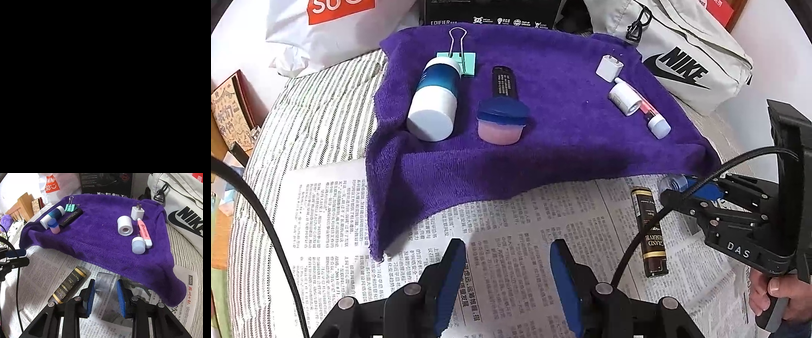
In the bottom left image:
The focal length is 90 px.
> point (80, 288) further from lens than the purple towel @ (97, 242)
No
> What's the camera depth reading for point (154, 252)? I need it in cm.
Approx. 14.0 cm
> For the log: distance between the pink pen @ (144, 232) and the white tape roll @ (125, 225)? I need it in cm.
Approx. 4.3 cm
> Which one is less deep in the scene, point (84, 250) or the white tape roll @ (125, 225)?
Point (84, 250)
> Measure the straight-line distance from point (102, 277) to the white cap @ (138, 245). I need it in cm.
Approx. 7.4 cm
